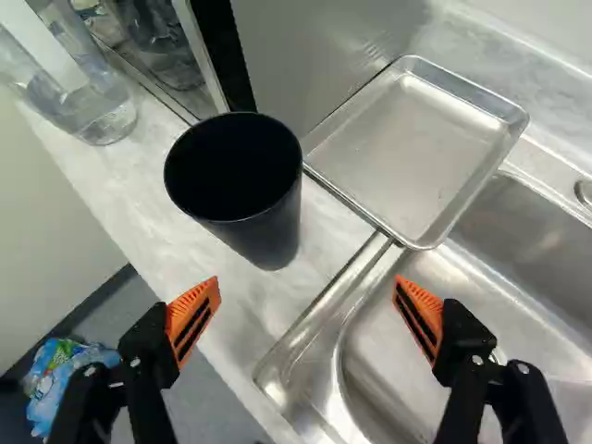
### Please give distance of point (253, 354) from point (112, 103).
A: 2.41 m
B: 0.75 m
C: 0.42 m
D: 1.34 m
C

### Please give distance of point (347, 427) from point (508, 78).
A: 0.25 m
B: 0.55 m
B

### Please give distance of point (107, 209) from point (361, 244).
A: 2.32 m
B: 0.36 m
C: 0.68 m
D: 1.25 m
B

### Is distance camera to point (253, 354) smaller than 0.4 m?
A: Yes
B: No
A

### What's the depth of point (508, 78) in this frame?
A: 1.93 m
B: 0.35 m
C: 1.09 m
D: 0.62 m
B

### what is distance of point (347, 427) to the camera
A: 0.12 m
B: 0.22 m
C: 0.40 m
B

### How far is point (244, 48) from me, looking through this camera?
A: 0.33 m
B: 0.17 m
C: 0.09 m
D: 0.62 m
B

### camera to point (107, 209) distance pls
A: 0.32 m
B: 0.19 m
A

